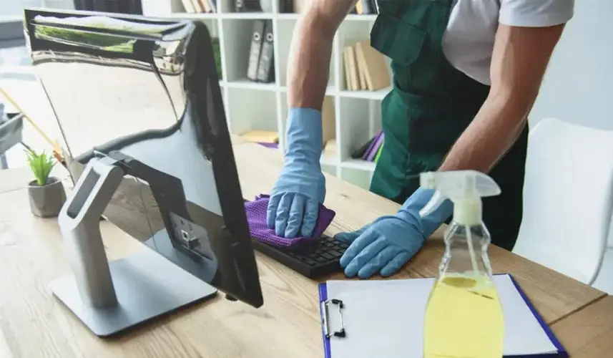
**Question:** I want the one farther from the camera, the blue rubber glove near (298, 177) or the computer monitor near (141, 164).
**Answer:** The blue rubber glove.

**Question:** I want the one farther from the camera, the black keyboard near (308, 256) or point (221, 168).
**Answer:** The black keyboard near (308, 256).

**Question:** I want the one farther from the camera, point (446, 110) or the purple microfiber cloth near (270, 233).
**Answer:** Point (446, 110).

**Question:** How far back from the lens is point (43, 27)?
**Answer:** 151.5 cm.

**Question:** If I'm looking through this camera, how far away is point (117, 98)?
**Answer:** 139.5 cm.

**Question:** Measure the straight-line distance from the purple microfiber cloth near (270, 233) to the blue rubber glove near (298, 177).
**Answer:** 17.8 cm.

